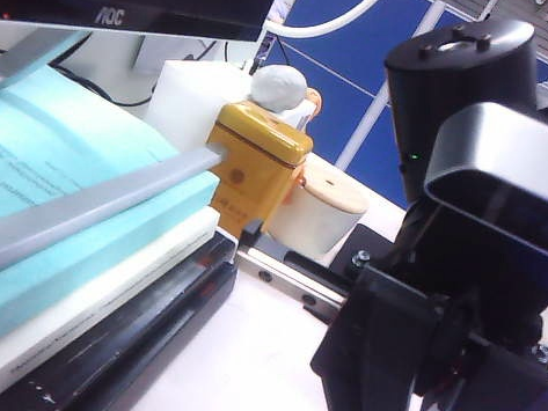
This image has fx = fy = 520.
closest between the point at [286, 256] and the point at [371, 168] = point at [286, 256]
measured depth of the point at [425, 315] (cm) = 18.0
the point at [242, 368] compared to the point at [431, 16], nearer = point at [242, 368]
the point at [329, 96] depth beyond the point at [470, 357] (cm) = 232.3
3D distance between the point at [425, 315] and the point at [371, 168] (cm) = 234.3
